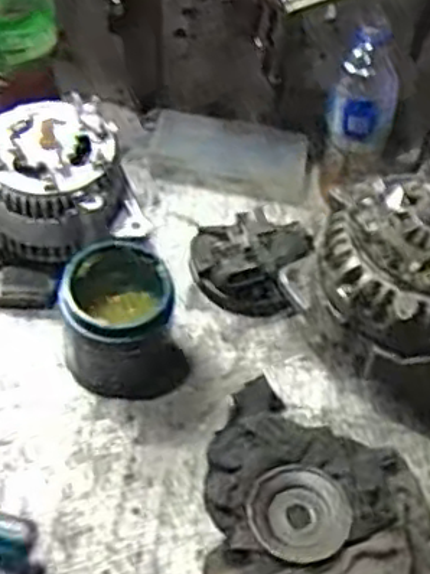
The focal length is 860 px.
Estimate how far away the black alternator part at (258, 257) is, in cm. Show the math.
Endpoints: (190, 248), (312, 248)
Physical span ≈ 11.4 cm
Apparent span = 312 - 190 = 122 px
Depth = focal length · physical span / apparent span = 860 · 11.4 / 122 = 80.4 cm
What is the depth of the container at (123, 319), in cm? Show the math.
Endpoints: (123, 240), (123, 399)
Physical span ≈ 13.5 cm
Apparent span = 399 - 240 = 159 px
Depth = focal length · physical span / apparent span = 860 · 13.5 / 159 = 73.0 cm
